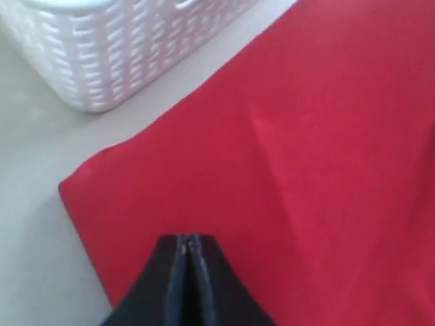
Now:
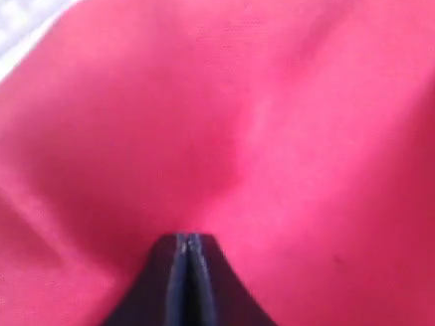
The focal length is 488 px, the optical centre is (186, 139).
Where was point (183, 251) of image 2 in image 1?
on the gripper
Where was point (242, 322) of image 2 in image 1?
on the gripper
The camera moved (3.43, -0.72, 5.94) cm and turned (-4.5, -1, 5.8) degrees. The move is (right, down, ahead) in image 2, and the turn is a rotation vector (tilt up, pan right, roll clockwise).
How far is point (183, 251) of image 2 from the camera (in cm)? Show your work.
In image 1: it moves with the camera, so can't triangulate
Depth by eye ≈ 10.4 cm
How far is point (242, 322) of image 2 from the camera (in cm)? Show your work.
In image 1: it moves with the camera, so can't triangulate
Depth by eye ≈ 7.8 cm
